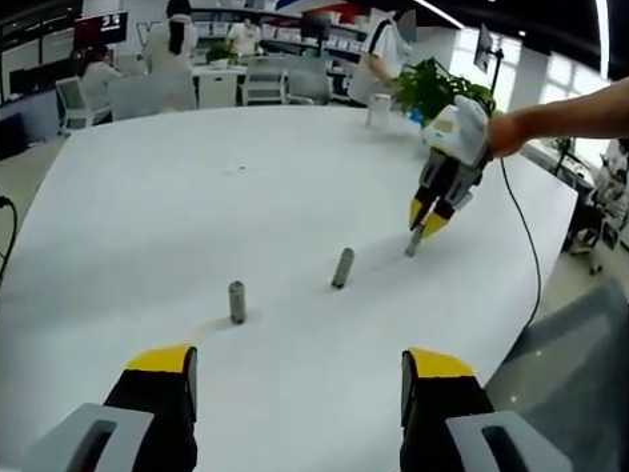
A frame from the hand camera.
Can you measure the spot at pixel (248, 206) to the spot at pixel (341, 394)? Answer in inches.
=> 13.4 inches.
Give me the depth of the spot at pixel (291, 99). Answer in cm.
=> 210.4 centimeters.
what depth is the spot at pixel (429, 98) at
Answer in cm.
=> 73.7 centimeters.
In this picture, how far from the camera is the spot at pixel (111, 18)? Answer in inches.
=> 67.2 inches.
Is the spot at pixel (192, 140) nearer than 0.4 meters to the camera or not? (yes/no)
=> No.
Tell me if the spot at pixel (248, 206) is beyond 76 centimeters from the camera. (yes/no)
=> No.
